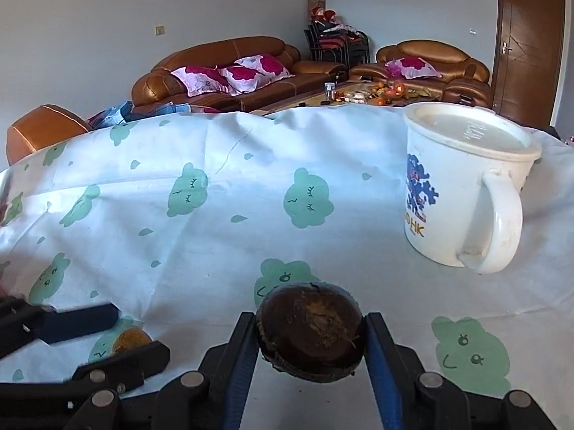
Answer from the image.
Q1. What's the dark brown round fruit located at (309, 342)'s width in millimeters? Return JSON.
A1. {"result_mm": 38}

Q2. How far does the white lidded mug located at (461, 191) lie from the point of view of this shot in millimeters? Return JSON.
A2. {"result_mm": 164}

